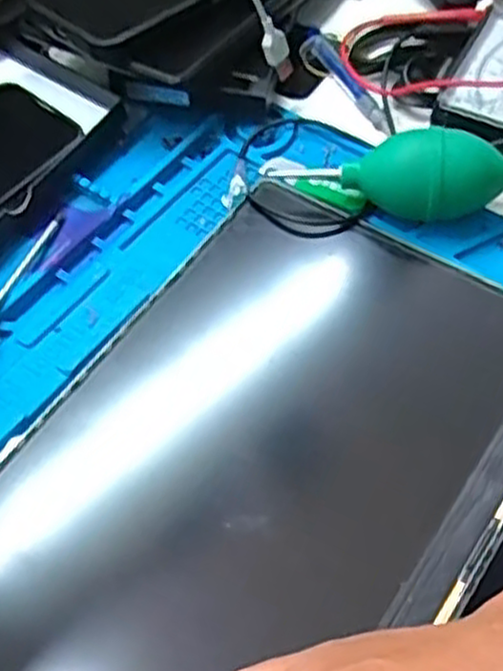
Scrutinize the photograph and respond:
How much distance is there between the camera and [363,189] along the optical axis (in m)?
0.448

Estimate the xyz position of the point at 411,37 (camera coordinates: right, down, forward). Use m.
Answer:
(0.111, -0.198, 0.535)

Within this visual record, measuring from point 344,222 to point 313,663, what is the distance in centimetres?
27.5

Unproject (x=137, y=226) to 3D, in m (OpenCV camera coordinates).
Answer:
(-0.067, -0.063, 0.469)

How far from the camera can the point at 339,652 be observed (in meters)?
0.258

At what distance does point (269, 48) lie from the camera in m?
0.497

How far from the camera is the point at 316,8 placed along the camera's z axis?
0.616 m

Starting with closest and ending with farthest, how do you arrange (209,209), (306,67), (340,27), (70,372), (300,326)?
(70,372), (209,209), (306,67), (340,27), (300,326)

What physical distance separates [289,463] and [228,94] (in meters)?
0.847

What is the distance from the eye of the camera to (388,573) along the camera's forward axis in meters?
1.251

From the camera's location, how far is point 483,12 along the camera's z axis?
0.552 meters

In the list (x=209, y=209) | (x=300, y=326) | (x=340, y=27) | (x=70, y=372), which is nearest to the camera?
(x=70, y=372)

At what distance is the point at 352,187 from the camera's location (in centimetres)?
45.0

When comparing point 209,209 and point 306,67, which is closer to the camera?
point 209,209

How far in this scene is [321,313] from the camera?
107.7 centimetres

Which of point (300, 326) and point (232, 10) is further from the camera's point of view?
point (300, 326)

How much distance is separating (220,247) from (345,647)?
782mm

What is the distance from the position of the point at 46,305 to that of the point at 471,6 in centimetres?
37.3

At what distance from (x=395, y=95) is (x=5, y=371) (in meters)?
0.306

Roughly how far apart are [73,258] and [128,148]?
0.317 ft

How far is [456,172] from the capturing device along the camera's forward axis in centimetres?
42.8

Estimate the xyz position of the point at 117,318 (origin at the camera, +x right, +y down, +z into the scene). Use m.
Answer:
(-0.073, -0.007, 0.425)
